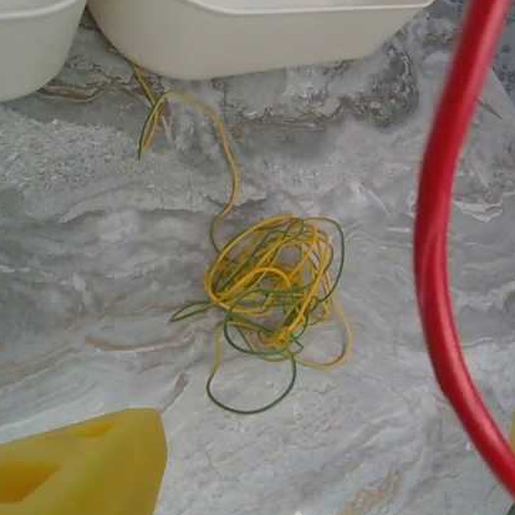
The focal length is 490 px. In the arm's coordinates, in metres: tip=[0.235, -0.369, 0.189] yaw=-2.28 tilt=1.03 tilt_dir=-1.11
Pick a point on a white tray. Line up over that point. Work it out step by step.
White tray: at (187, 15)
Going straight down, the gripper lands at: (134, 468)
Offset right in the picture ≈ -0.028 m (measured in the arm's xy plane; from this camera angle, the point appears right of the landing spot)
Offset up in the picture ≈ 0.204 m
Picture right, in the arm's axes = (cos(yaw), sin(yaw)) = (cos(-2.28), sin(-2.28)) = (-0.651, -0.759)
Picture up, in the arm's axes = (-sin(yaw), cos(yaw)) = (0.759, -0.651)
Move = offset right × picture right + offset up × picture up = -0.028 × (-0.651, -0.759) + 0.204 × (0.759, -0.651) = (0.173, -0.112) m
Goal = tip + move = (0.235, -0.369) + (0.173, -0.112) = (0.408, -0.481) m
Distance to move = √(0.173² + (-0.112)²) = 0.206 m
Lined up before the move (within 0.02 m)? 0.206 ≥ 0.02, so no
